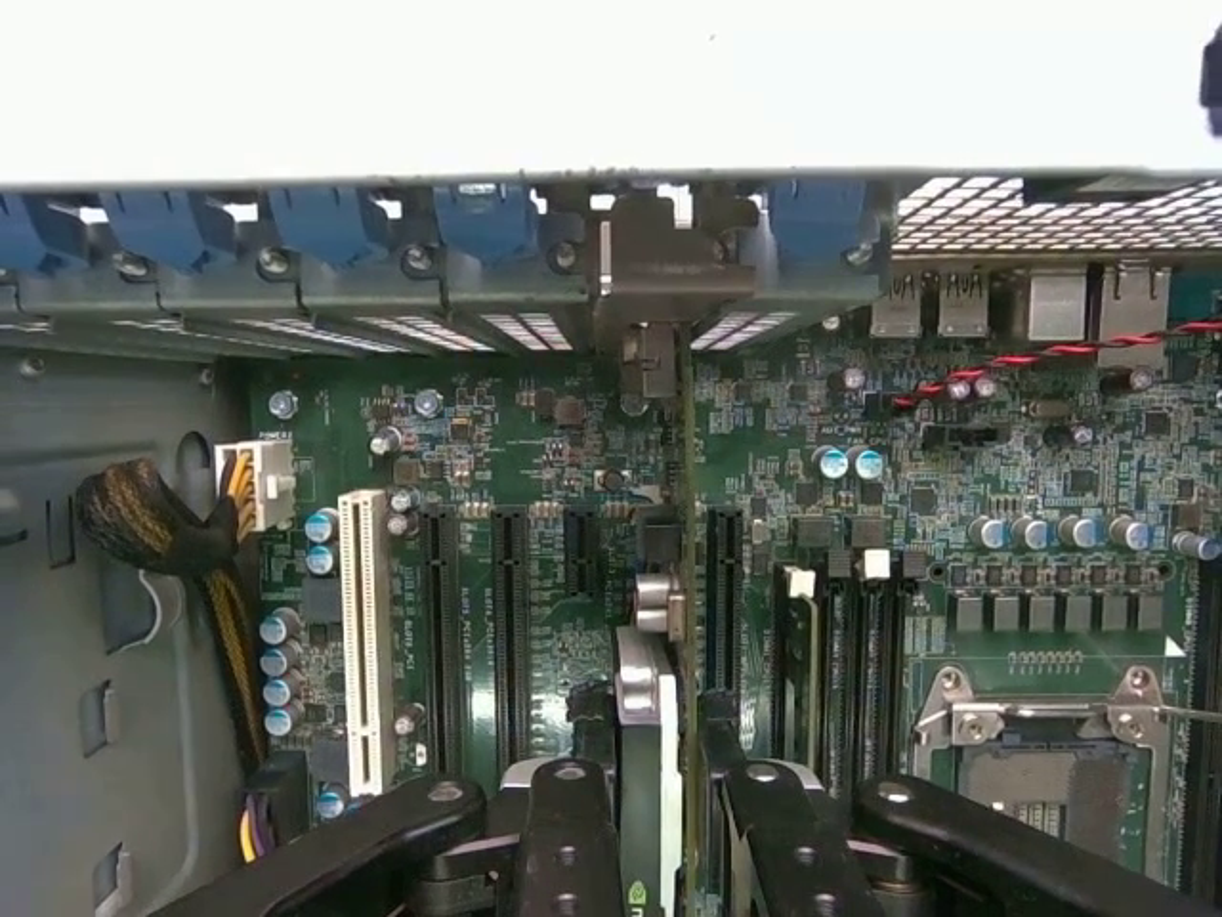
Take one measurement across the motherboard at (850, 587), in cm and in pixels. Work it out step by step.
Real span ≈ 27.3 cm
Opposite edges: (262, 548), (1195, 610)
Span in the image = √((1195 − 262)² + (610 − 548)²) = 935 px
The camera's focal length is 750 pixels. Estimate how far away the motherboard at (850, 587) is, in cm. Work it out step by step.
Distance = focal length × real span / span in the image = 750 × 27.3 / 935 = 21.9 cm
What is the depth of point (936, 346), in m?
0.211
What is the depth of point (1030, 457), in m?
0.215
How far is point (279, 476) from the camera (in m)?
0.204
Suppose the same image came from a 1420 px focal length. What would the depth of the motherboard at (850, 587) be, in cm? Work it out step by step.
Distance = focal length × real span / span in the image = 1420 × 27.3 / 935 = 41.5 cm
